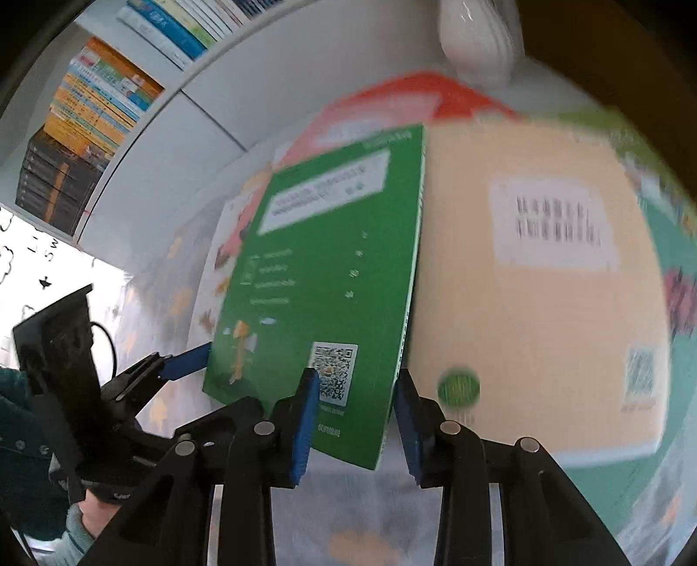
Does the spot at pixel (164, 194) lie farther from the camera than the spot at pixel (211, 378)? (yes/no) yes
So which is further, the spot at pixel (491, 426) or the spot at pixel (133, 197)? the spot at pixel (133, 197)
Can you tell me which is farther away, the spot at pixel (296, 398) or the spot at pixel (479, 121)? the spot at pixel (479, 121)
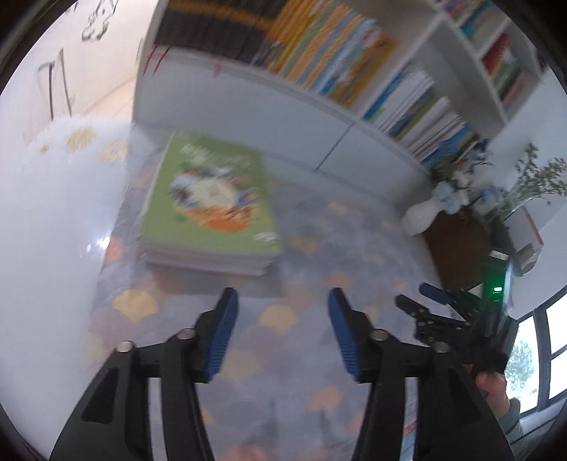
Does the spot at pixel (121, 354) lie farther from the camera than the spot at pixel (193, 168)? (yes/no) no
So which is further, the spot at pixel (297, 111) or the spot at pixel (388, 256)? the spot at pixel (388, 256)
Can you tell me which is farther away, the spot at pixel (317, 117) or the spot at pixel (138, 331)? the spot at pixel (317, 117)
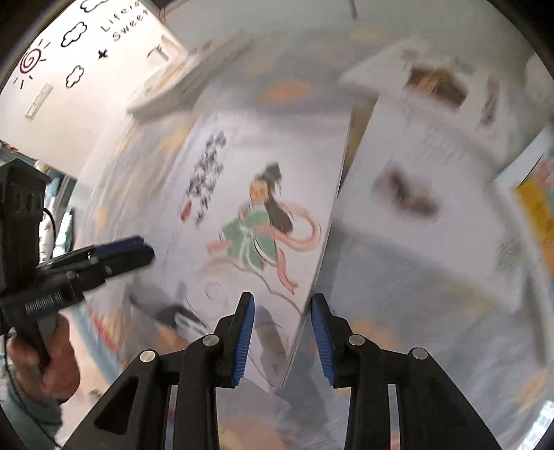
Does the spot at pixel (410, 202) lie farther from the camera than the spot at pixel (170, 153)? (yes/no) no
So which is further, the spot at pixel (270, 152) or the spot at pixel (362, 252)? the spot at pixel (270, 152)
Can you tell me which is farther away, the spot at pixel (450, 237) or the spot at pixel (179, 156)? the spot at pixel (179, 156)
